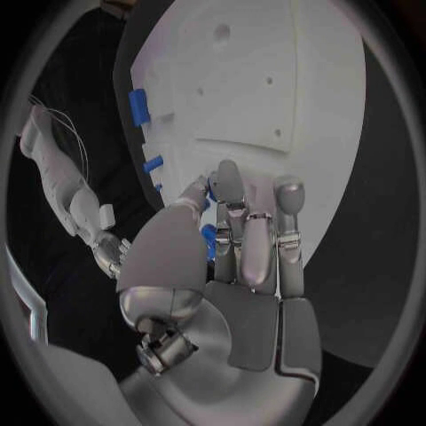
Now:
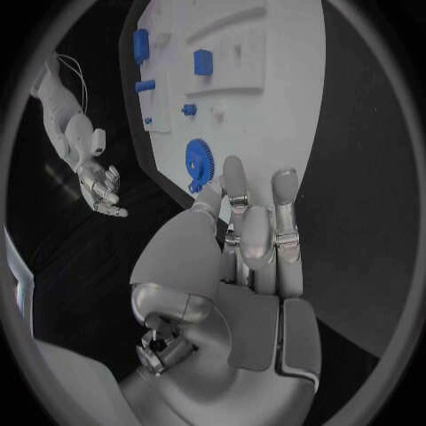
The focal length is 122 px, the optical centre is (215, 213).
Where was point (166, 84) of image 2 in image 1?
[173, 165]
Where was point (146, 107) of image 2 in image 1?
[152, 171]
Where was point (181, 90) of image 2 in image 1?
[192, 182]
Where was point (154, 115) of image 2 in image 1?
[163, 185]
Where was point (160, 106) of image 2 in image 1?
[168, 181]
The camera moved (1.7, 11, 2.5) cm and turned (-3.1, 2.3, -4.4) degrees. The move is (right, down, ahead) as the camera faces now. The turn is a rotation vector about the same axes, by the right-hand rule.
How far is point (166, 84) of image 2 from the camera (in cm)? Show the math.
Same point in image 1: (173, 165)
Lens distortion: too large to triangulate
Depth ≈ 16.7 cm
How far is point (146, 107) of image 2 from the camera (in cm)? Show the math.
Same point in image 1: (152, 171)
Lens distortion: too large to triangulate
Depth ≈ 24.0 cm
